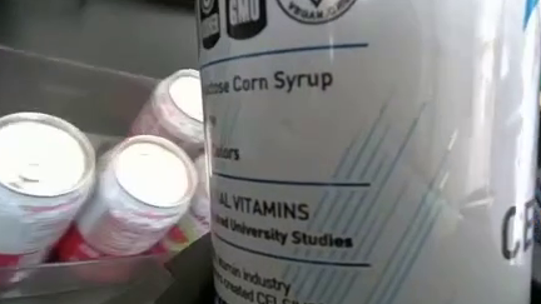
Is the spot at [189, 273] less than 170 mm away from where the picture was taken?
Yes
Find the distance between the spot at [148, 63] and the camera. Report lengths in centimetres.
Estimated at 51.7 cm.
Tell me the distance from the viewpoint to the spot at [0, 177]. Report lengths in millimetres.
Around 216 mm.
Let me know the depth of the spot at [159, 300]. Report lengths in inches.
Looks like 2.5 in.
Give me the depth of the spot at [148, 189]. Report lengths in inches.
Approximately 10.3 in.
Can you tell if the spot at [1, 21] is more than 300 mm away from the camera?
Yes
